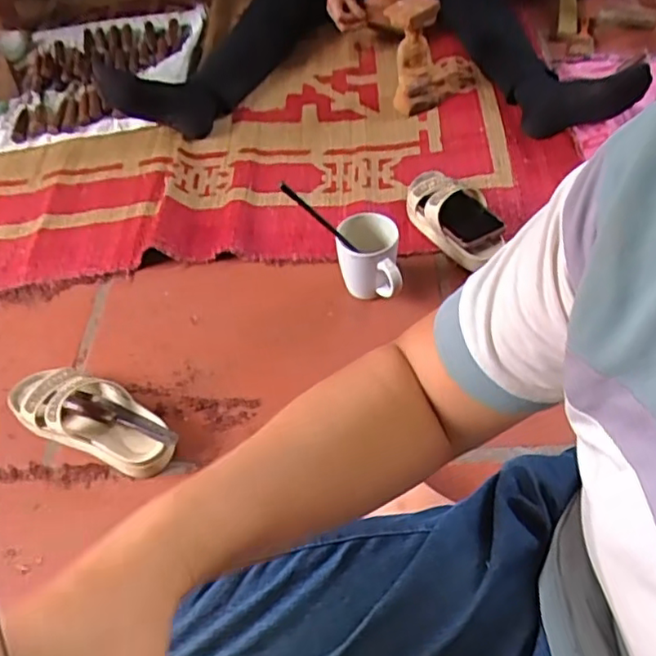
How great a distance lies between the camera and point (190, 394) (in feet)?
2.718

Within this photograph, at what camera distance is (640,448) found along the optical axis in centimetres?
26.6

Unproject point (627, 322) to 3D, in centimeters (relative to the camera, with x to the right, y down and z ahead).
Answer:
(12.4, -0.2, 25.1)

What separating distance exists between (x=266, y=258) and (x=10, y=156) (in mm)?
578

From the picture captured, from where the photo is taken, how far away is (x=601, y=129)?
1.045 meters

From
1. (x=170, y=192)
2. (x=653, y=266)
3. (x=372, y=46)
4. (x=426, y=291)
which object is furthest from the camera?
(x=372, y=46)

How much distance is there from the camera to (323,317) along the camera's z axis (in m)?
0.903

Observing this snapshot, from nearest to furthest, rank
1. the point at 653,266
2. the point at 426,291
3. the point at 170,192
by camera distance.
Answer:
the point at 653,266 < the point at 426,291 < the point at 170,192

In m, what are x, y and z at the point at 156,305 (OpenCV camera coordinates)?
(-0.250, -0.032, 0.931)

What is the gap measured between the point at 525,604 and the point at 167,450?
479mm

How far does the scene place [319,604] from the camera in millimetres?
356

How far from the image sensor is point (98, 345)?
2.923ft

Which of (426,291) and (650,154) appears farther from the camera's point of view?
(426,291)

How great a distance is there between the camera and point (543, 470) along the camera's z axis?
1.463ft

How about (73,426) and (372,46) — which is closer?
(73,426)

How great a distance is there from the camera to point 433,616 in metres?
0.368

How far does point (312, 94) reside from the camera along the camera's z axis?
1.259 meters

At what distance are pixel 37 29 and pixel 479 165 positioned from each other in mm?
1019

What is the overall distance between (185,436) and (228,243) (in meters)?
0.337

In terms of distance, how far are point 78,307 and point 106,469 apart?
0.946 feet

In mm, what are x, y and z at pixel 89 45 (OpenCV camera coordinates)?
(-542, -644, 1463)

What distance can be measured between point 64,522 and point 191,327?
11.84 inches

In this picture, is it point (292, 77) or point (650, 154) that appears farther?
point (292, 77)
